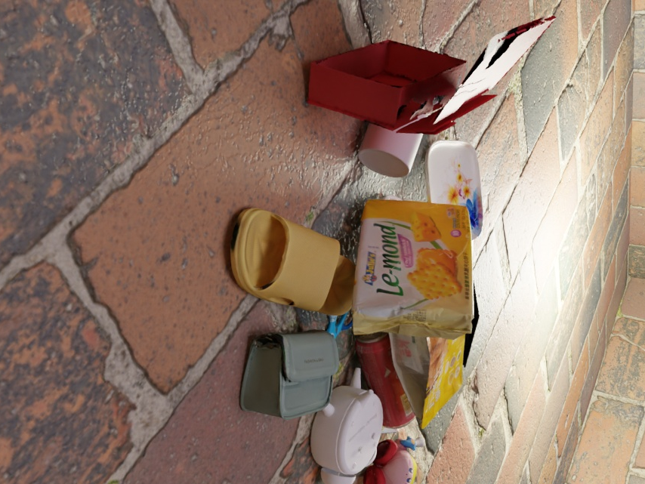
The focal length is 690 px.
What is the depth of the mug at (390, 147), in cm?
101.7
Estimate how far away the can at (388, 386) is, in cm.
109.5
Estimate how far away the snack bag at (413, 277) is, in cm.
96.5
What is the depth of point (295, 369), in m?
0.842
